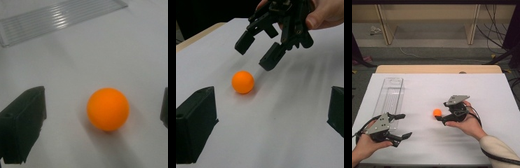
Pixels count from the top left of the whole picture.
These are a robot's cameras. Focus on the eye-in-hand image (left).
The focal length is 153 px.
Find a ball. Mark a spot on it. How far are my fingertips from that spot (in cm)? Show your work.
Where the fingertips would meet: at (101, 92), depth ≈ 11.2 cm
Ball: at (108, 108), depth ≈ 13.0 cm
Ahead = object depth - fingertip depth = 13.0 - 11.2 = 1.8 cm
Right of the fingertips ≈ 0.7 cm
Down from the fingertips ≈ 1.5 cm
Straight-line distance = √(ahead² + right² + down²) = √(1.8² + 0.7² + 1.5²) = 2.4 cm
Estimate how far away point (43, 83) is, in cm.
19.7
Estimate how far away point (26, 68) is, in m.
0.214
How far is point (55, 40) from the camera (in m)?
0.249
